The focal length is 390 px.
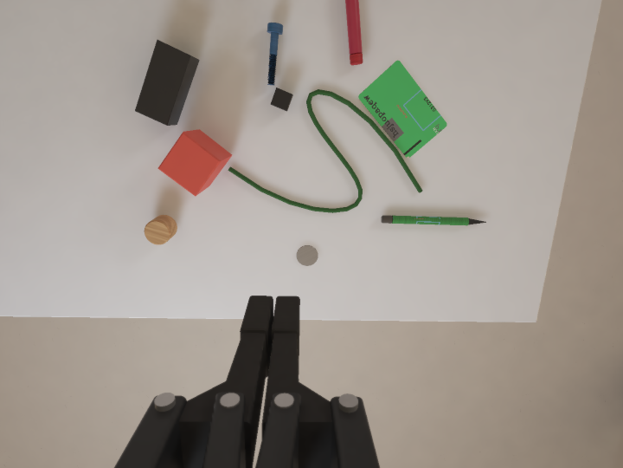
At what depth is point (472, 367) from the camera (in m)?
1.362

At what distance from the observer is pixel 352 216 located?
17.55 inches

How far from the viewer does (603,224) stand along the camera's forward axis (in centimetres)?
121.6

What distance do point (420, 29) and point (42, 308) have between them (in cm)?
53.0

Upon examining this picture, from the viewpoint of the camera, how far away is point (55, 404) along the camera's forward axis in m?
1.396

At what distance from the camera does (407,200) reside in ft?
1.446

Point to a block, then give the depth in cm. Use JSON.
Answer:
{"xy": [195, 161], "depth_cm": 36.8}

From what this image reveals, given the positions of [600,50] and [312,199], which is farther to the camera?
[600,50]

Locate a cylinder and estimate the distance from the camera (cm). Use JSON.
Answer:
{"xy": [160, 230], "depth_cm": 42.2}

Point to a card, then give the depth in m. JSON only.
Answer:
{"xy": [402, 109], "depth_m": 0.412}

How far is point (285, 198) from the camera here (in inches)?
17.13

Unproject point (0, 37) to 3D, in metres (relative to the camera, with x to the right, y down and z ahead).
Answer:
(-0.309, -0.194, 0.390)

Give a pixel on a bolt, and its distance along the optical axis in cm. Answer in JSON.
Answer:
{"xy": [273, 48], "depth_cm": 38.4}

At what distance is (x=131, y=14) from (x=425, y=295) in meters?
0.435

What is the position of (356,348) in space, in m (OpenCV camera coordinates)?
(0.154, 0.390, 1.338)

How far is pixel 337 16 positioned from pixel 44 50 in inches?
11.61

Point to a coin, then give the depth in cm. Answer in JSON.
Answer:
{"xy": [307, 255], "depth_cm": 45.7}

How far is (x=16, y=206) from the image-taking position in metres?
0.440

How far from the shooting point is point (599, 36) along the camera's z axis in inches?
41.81

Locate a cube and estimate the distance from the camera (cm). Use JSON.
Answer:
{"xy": [281, 99], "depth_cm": 39.2}

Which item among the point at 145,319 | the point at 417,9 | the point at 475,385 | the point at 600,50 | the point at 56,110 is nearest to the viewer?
the point at 417,9

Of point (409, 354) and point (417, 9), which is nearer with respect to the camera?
point (417, 9)

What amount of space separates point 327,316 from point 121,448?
1.393 meters
